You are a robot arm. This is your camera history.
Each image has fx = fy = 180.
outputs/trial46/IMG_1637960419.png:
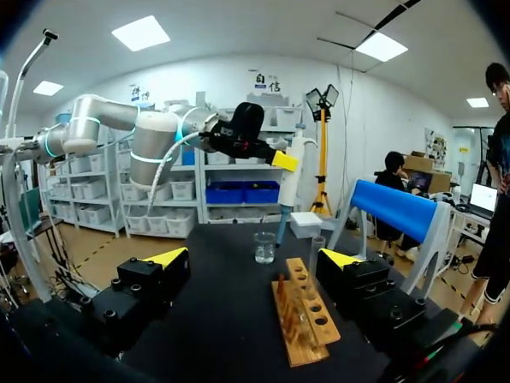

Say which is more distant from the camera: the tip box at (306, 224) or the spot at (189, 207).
The spot at (189, 207)
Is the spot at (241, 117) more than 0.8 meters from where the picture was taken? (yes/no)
No
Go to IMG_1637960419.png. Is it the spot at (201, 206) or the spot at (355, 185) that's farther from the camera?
The spot at (201, 206)
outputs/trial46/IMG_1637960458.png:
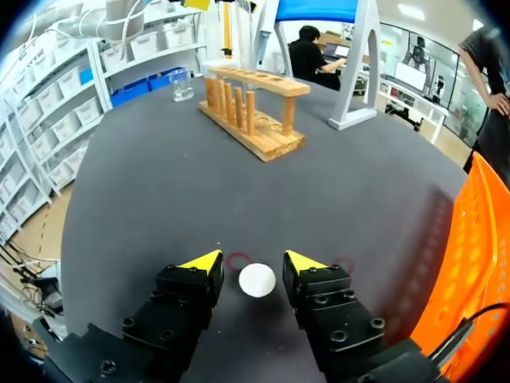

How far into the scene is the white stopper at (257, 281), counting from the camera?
0.10 meters
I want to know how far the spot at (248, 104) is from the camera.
0.20 meters
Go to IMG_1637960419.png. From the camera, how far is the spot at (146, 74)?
2.06 meters
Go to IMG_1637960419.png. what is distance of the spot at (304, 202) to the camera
2.54 meters
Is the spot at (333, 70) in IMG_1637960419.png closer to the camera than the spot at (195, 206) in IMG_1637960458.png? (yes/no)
No
